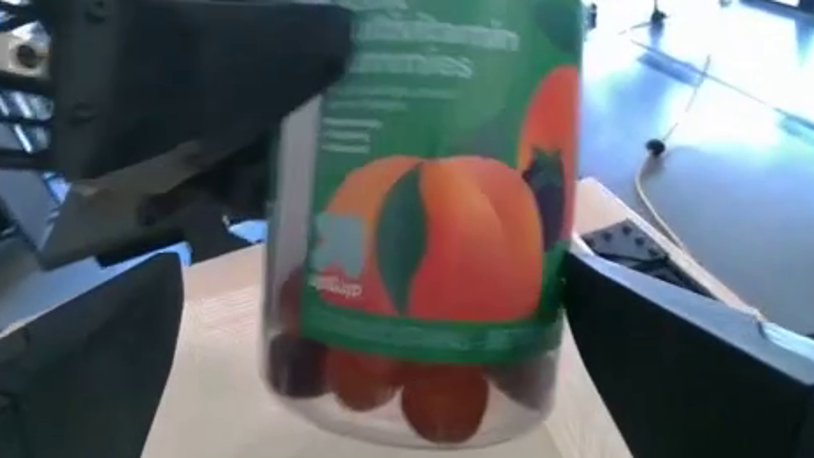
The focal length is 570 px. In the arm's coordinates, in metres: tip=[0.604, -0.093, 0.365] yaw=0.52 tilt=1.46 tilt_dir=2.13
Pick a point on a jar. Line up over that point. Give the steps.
Jar: at (432, 158)
Spot straight below the gripper: (383, 274)
Offset right in the picture: about 0.014 m
Offset up in the picture: about -0.006 m (measured in the arm's xy plane; from this camera angle, the point appears above the landing spot)
Picture right, in the arm's axes = (cos(yaw), sin(yaw)) = (cos(0.52), sin(0.52)) = (0.868, 0.497)
Picture up, in the arm's axes = (-sin(yaw), cos(yaw)) = (-0.497, 0.868)
Move = offset right * picture right + offset up * picture up = 0.014 * (0.868, 0.497) + (-0.006) * (-0.497, 0.868) = (0.015, 0.002) m
Goal = tip + move = (0.604, -0.093) + (0.015, 0.002) = (0.619, -0.091) m
Distance to move = sqrt(0.015^2 + 0.002^2) = 0.015 m
Lined up to begin with (within 0.02 m)? 0.015 < 0.02, so yes
